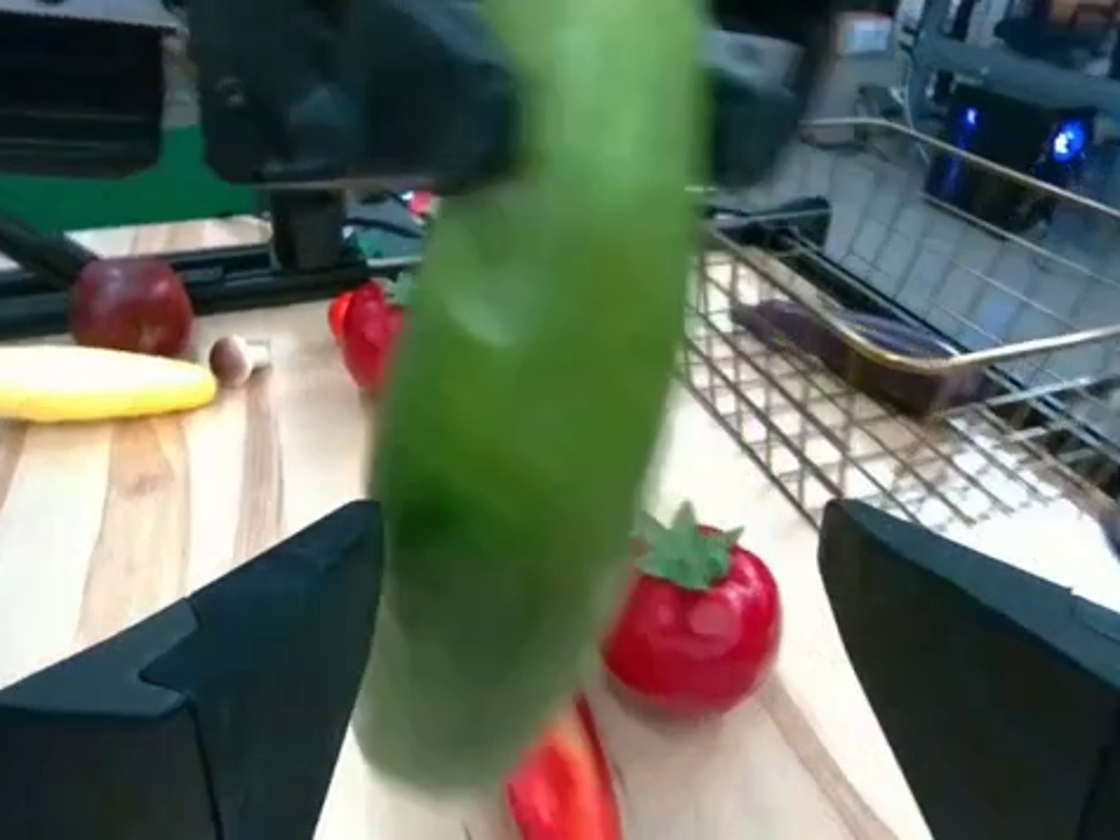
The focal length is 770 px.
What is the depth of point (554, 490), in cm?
10.6
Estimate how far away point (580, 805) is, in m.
0.229
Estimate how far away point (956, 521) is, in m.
0.377
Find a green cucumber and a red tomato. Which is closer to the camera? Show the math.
Green cucumber: pixel (535, 356), depth: about 10.1 cm
Red tomato: pixel (372, 314), depth: about 42.4 cm
Comparison: 10.1 < 42.4
Closer: green cucumber
